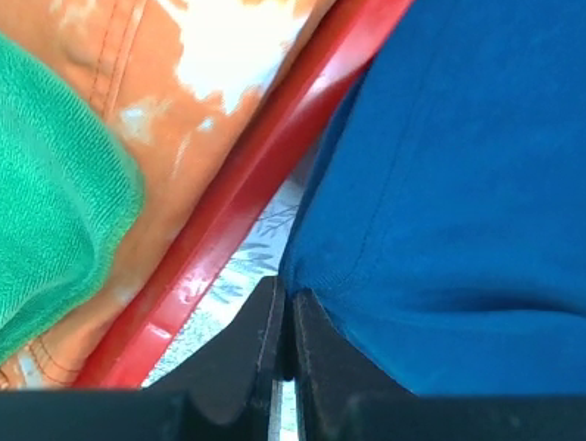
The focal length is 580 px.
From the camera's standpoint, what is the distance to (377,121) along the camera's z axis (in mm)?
232

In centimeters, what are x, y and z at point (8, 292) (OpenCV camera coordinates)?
(-10.3, 2.6, 20.7)

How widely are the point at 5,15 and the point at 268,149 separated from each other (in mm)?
94

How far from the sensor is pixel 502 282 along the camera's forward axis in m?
0.274

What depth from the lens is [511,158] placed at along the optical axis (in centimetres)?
26.5

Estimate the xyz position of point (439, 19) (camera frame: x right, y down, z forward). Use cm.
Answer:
(5.9, -8.1, 23.3)

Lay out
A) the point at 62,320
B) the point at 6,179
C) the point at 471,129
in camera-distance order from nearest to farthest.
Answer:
the point at 6,179
the point at 62,320
the point at 471,129

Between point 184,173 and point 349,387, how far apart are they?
0.147 meters

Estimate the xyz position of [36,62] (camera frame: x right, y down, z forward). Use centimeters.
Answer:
(-8.1, -4.9, 18.0)

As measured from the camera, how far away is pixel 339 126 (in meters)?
0.212

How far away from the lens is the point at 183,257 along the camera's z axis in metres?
0.208

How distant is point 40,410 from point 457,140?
0.242 metres

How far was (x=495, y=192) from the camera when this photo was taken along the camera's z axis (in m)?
0.266

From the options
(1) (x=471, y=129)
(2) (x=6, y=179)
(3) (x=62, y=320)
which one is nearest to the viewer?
(2) (x=6, y=179)

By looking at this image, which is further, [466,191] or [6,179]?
[466,191]

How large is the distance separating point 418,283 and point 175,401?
9.39 inches

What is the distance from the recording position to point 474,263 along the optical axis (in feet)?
0.875

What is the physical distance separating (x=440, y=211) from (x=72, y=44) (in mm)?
164

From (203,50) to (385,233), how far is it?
0.109 m

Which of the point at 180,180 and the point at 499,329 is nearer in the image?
the point at 180,180

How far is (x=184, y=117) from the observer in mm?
204

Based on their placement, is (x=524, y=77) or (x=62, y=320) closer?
(x=62, y=320)

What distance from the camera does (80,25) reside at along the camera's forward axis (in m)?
0.185
